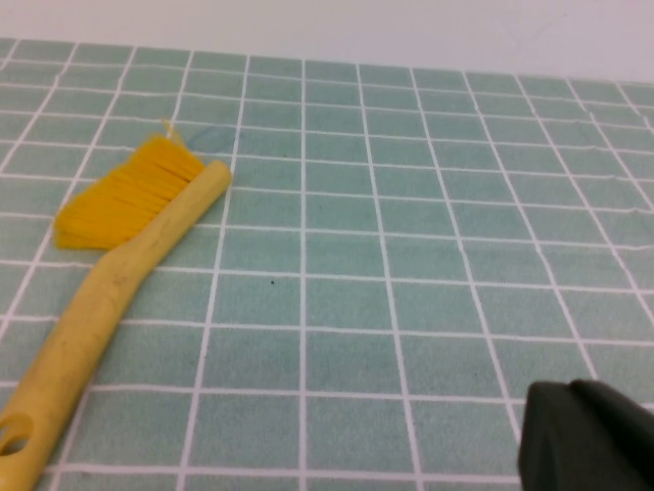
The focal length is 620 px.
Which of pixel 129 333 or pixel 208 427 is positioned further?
pixel 129 333

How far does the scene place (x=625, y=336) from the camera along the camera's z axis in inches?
12.89

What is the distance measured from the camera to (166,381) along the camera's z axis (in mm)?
280

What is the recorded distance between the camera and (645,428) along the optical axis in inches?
3.77

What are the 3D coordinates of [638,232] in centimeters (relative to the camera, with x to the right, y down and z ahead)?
(19.8, -1.7, 39.6)

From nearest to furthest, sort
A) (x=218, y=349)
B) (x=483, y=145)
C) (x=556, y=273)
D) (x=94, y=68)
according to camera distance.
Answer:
1. (x=218, y=349)
2. (x=556, y=273)
3. (x=483, y=145)
4. (x=94, y=68)

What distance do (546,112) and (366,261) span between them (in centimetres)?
24.9

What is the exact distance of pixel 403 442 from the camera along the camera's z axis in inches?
10.56

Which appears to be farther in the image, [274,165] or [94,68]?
[94,68]

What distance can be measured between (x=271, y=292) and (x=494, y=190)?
0.179 metres

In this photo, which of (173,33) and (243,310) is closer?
(243,310)

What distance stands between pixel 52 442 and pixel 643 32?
1.792ft

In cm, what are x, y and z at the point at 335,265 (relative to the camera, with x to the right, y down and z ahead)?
(0.6, 0.3, 34.8)

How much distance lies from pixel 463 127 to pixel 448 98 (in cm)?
4.4

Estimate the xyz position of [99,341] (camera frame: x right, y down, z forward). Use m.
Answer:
(-0.100, 0.036, 0.277)

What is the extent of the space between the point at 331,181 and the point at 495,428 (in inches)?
7.70

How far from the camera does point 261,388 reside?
28.2cm

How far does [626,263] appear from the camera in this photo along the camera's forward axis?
372mm

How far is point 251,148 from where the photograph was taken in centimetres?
42.9

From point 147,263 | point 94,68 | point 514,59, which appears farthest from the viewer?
point 514,59

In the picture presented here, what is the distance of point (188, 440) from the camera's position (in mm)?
260

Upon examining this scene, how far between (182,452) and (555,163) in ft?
1.090

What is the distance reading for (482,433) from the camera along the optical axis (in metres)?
0.275
